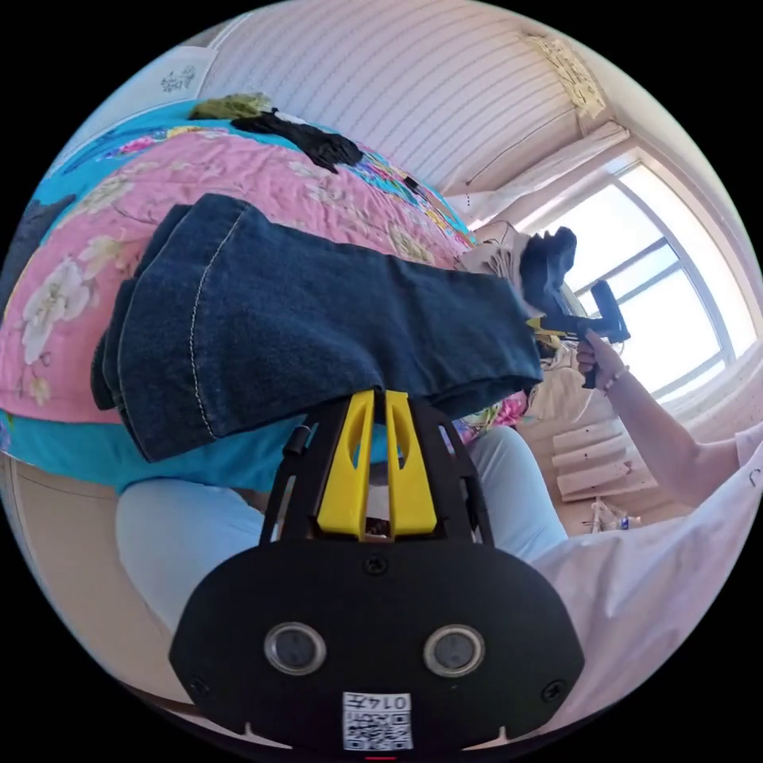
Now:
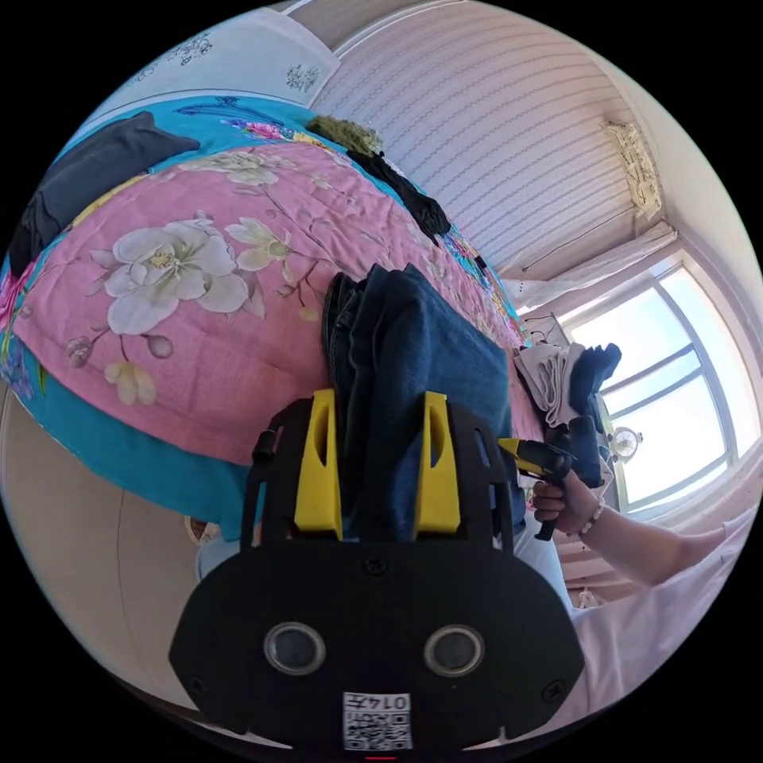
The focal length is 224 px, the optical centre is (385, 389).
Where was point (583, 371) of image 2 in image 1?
[534, 262]
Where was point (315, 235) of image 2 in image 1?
[153, 217]
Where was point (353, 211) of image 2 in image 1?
[211, 174]
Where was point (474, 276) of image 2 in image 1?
[398, 195]
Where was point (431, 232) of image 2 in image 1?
[330, 163]
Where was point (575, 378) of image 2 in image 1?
[525, 271]
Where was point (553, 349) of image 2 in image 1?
[496, 245]
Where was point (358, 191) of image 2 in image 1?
[223, 155]
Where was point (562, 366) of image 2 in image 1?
[508, 260]
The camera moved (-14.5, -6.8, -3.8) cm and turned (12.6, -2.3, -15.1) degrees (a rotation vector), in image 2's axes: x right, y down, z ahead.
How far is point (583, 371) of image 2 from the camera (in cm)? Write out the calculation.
Same point in image 1: (534, 262)
Lens distortion: too large to triangulate
Depth: about 56.8 cm
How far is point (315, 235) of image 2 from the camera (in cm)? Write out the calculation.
Same point in image 1: (153, 217)
Lens distortion: too large to triangulate
Depth: about 23.2 cm
